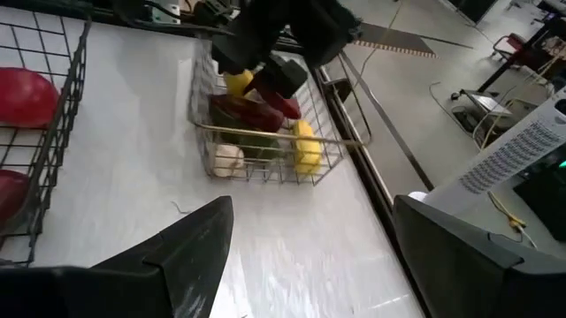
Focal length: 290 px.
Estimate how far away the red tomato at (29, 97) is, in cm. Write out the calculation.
True size: about 6.8 cm
Edges: (29, 70), (29, 127)
Size in pixels = 127 - 70 = 57 px
Depth = focal length * true size / size in pixels = 290 * 6.8 / 57 = 34.6 cm
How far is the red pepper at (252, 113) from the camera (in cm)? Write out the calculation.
True size: about 11.7 cm
Edges: (210, 99), (282, 123)
Size in pixels = sqrt((282 - 210)^2 + (123 - 99)^2) = 76 px
Depth = focal length * true size / size in pixels = 290 * 11.7 / 76 = 44.6 cm
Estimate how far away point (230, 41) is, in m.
0.351
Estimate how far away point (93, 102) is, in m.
0.418
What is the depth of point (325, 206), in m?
0.436
